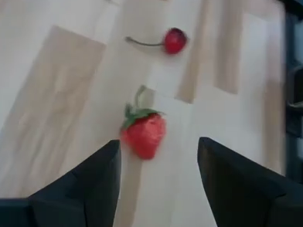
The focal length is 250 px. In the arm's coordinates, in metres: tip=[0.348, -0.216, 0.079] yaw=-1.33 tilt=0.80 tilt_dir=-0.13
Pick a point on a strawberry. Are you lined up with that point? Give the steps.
Strawberry: at (144, 132)
Where the gripper would land if lowered straight down: (110, 172)
Error right in the image ≈ 0.015 m
Error up in the image ≈ 0.023 m
Image right, in the arm's axes = (cos(yaw), sin(yaw)) = (cos(-1.33), sin(-1.33)) = (0.238, -0.971)
Image up, in the arm's axes = (-sin(yaw), cos(yaw)) = (0.971, 0.238)
Move = error right * image right + error up * image up = 0.015 * (0.238, -0.971) + 0.023 * (0.971, 0.238) = (0.026, -0.009) m
New position = tip + move = (0.348, -0.216) + (0.026, -0.009) = (0.374, -0.225) m
Distance to move = sqrt(0.026^2 + (-0.009)^2) = 0.028 m
Lined up (within 0.02 m)? 0.028 >= 0.02, so no
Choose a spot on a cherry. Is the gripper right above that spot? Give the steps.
Cherry: at (173, 41)
Where the gripper would land if lowered straight down: (110, 172)
Error right in the image ≈ 0.045 m
Error up in the image ≈ 0.109 m
Image right, in the arm's axes = (cos(yaw), sin(yaw)) = (cos(-1.33), sin(-1.33)) = (0.238, -0.971)
Image up, in the arm's axes = (-sin(yaw), cos(yaw)) = (0.971, 0.238)
Move = error right * image right + error up * image up = 0.045 * (0.238, -0.971) + 0.109 * (0.971, 0.238) = (0.117, -0.018) m
New position = tip + move = (0.348, -0.216) + (0.117, -0.018) = (0.465, -0.234) m
Distance to move = sqrt(0.117^2 + (-0.018)^2) = 0.118 m
Lined up (within 0.02 m)? 0.118 >= 0.02, so no
